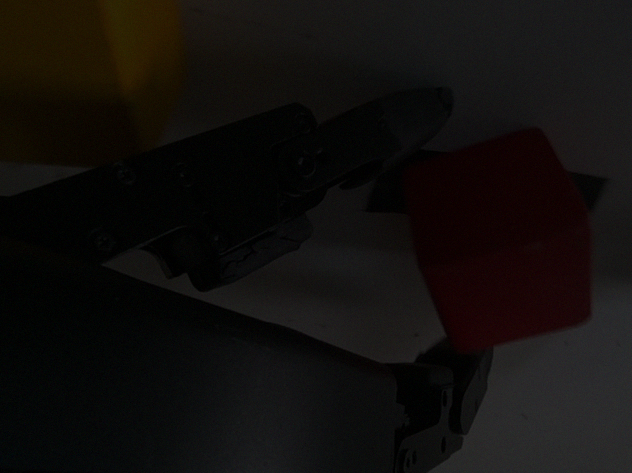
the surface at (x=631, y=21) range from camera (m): 0.128
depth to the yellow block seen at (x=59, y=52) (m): 0.088
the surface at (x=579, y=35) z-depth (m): 0.132
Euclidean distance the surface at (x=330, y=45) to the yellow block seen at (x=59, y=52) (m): 0.072
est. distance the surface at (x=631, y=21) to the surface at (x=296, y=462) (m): 0.142
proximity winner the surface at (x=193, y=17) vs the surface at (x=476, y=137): surface at (x=193, y=17)
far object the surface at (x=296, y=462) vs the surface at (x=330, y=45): surface at (x=330, y=45)
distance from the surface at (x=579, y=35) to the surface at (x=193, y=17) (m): 0.107
